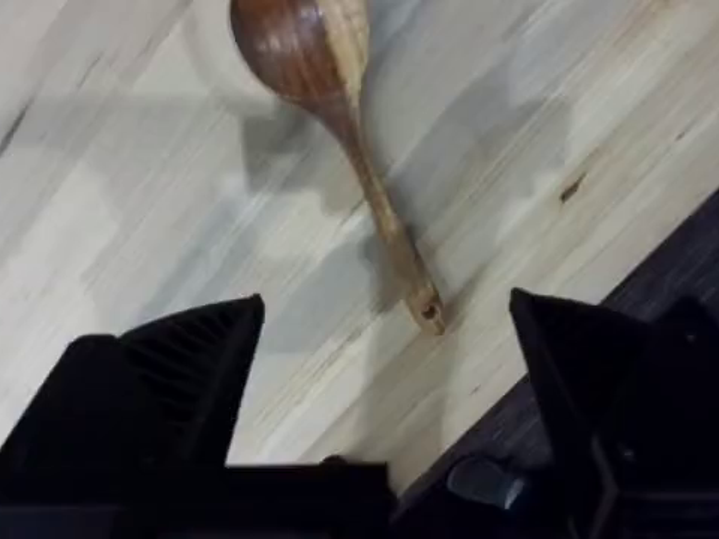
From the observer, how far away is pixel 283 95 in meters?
0.288

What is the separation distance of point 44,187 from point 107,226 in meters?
0.038

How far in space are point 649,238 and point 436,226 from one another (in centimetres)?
14.6

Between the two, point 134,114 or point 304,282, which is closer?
point 134,114

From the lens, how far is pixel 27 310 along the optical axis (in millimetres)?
340

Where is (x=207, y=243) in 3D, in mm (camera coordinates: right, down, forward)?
(-91, -16, 334)

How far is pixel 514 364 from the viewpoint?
38.6 cm

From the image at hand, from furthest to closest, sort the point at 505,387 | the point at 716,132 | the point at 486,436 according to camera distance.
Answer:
1. the point at 486,436
2. the point at 505,387
3. the point at 716,132

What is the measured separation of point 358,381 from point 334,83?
0.198 metres

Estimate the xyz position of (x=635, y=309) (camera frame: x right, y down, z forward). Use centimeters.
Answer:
(74.8, 10.8, 145.8)

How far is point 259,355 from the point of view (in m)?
0.365

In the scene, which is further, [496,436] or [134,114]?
[496,436]

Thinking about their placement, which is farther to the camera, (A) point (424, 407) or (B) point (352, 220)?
(A) point (424, 407)

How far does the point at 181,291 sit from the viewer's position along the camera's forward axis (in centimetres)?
34.3

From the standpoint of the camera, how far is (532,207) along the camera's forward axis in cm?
34.4

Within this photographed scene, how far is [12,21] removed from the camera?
0.929 feet

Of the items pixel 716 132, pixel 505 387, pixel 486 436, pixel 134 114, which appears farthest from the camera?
pixel 486 436

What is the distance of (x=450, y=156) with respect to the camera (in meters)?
0.327

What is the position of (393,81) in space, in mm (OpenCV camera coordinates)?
(19, -107, 309)

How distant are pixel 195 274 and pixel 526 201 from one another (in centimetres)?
21.1

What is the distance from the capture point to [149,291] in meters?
0.342

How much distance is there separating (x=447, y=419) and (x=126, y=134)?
11.09 inches

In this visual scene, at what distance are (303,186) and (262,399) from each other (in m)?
0.150
